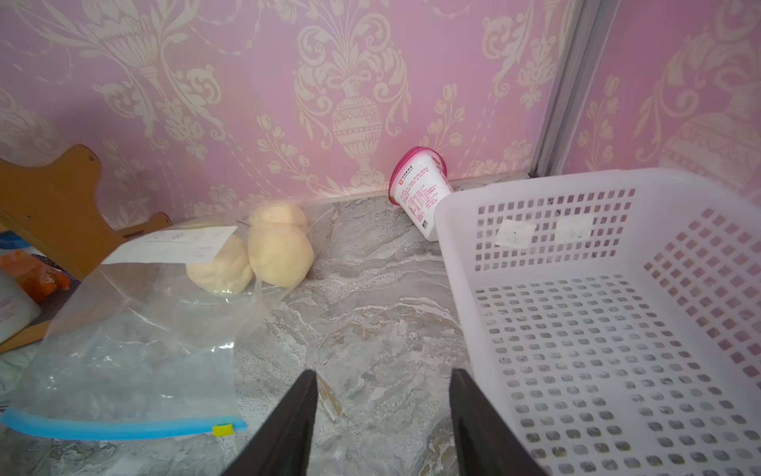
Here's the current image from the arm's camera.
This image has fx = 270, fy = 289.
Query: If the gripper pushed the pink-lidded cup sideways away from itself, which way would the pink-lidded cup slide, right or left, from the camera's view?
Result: Right.
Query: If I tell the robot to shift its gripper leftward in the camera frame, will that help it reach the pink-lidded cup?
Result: No.
